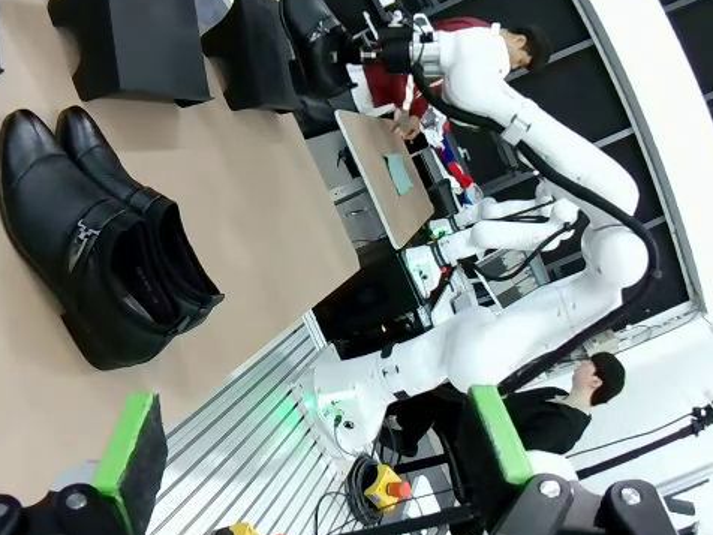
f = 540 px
**Which sits closer to the camera, the spot at column 418, row 6 or the spot at column 653, row 18, in this frame?**
spot at column 653, row 18

**is the camera less than 3.4 feet away from the spot at column 367, row 134
Return a boolean.**
false

**Is it the spot at column 418, row 33 or the spot at column 652, row 423 that's closer to the camera?**
spot at column 418, row 33

**is the spot at column 177, row 228 behind the spot at column 403, row 243 depth-wise
Return a boolean.**
false

**I'd like to know the distance between the spot at column 367, row 134 and the spot at column 653, row 18. Give it in feet. Just the number.**
9.9

